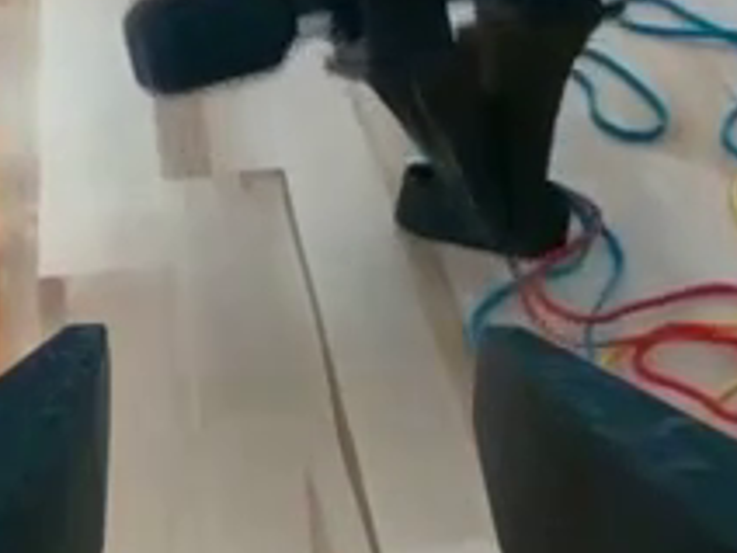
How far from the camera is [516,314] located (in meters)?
0.361

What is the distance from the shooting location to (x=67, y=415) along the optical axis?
0.083 metres

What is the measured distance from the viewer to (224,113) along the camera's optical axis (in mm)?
422

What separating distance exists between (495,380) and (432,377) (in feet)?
0.775

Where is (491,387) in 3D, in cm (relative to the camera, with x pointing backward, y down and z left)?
(-10.6, 1.0, -1.1)

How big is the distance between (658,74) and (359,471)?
22.6 centimetres

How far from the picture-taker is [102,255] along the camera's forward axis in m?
0.364

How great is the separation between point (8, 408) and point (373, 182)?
1.054ft

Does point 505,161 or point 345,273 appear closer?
point 505,161

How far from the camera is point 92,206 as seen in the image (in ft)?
1.249

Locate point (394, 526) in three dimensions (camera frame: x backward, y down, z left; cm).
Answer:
(-30.3, 6.4, -0.5)

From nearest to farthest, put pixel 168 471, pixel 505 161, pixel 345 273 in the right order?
1. pixel 168 471
2. pixel 505 161
3. pixel 345 273

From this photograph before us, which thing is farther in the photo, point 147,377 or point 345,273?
point 345,273

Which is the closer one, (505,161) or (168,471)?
(168,471)

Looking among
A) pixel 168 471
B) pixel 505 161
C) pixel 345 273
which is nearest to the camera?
pixel 168 471

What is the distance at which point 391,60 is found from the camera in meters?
0.304

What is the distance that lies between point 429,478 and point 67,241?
0.143 metres

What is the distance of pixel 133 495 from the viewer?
302mm

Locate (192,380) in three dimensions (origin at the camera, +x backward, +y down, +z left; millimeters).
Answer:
(-331, 30, 52)

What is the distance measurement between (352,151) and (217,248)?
0.070m

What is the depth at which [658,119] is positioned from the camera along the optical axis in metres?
0.437

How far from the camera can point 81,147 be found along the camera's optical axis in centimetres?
40.3
